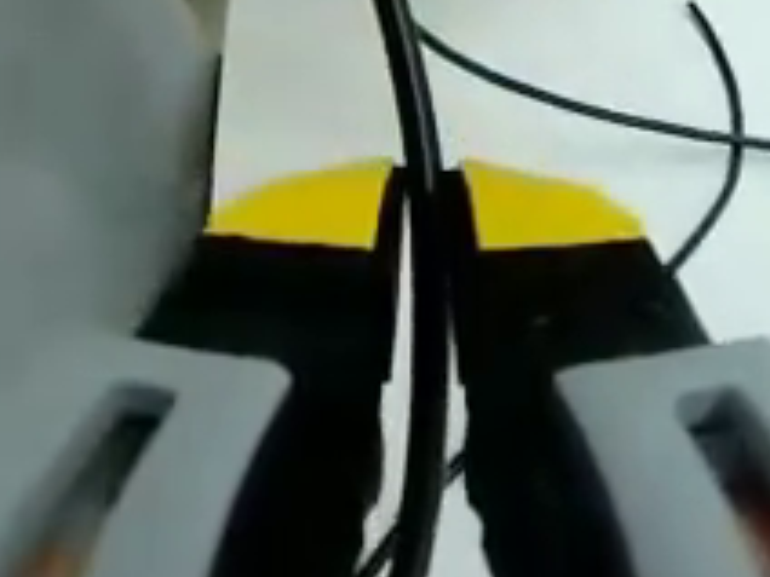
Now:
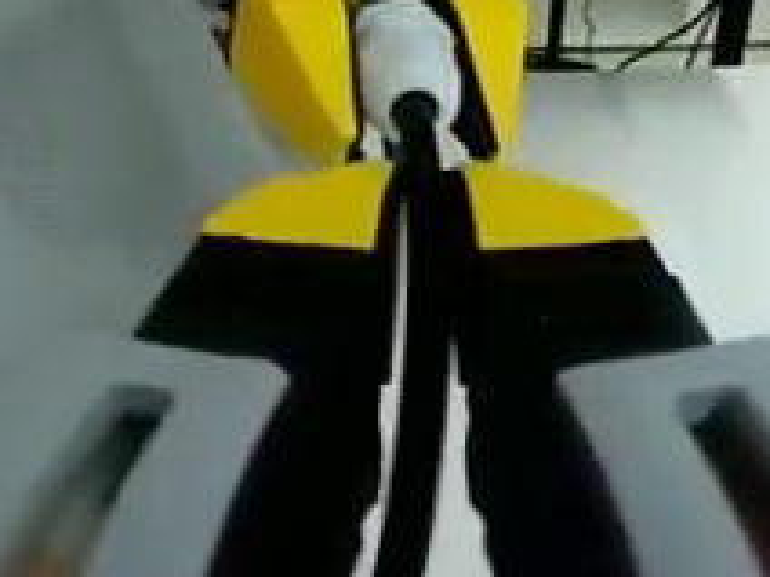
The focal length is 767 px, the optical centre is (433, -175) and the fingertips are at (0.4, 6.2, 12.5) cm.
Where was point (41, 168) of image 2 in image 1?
out of view
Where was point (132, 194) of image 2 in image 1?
[45, 16]
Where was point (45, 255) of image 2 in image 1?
out of view
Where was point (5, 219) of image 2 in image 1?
out of view
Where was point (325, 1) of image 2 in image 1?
out of view
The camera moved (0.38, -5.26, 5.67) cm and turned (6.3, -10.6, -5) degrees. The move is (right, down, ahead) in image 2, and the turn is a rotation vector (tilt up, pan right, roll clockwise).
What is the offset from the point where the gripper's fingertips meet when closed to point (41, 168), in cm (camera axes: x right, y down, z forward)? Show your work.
Match in image 1: out of view, so can't triangulate
Depth ≈ 26.3 cm
Right of the camera ≈ -16.2 cm
Down from the camera ≈ 14.2 cm
Offset = (right, down, depth) - fingertips = (-16.2, 14.2, 26.3) - (0.4, 6.2, 12.5) = (-16.6, 8.0, 13.8) cm
If I closed now, would that point be between the fingertips? no
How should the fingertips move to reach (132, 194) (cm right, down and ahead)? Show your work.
Match in image 1: (45, 16)
Lens distortion: too large to triangulate
Depth ≈ 30.4 cm
Right of the camera ≈ -13.9 cm
Down from the camera ≈ 17.0 cm
Offset = (right, down, depth) - fingertips = (-13.9, 17.0, 30.4) - (0.4, 6.2, 12.5) = (-14.3, 10.8, 17.9) cm
If I closed now, would that point be between the fingertips? no
